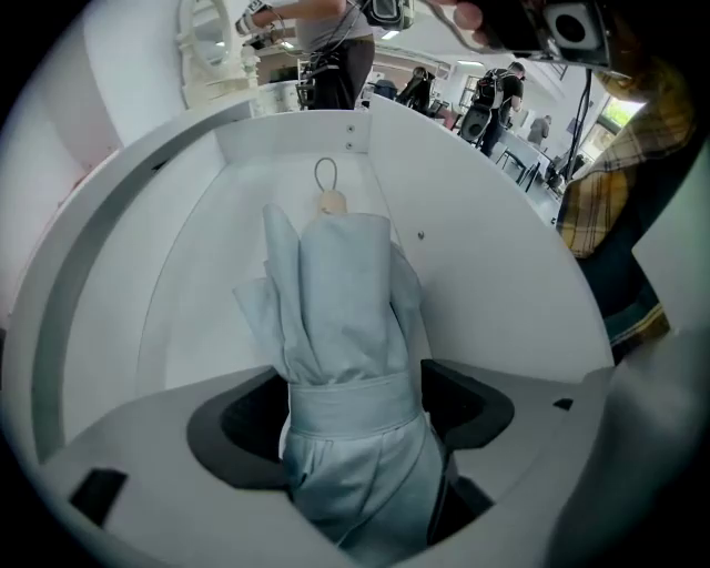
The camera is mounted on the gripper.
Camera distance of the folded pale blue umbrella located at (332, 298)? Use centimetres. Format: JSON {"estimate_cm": 8.0}
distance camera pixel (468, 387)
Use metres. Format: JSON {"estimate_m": 0.062}
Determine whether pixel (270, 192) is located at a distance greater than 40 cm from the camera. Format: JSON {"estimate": false}
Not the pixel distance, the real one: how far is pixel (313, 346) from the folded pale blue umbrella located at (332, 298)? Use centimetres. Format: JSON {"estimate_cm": 2.5}
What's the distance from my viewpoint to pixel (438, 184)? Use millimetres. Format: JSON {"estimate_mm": 99}
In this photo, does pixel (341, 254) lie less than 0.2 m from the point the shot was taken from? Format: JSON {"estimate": true}
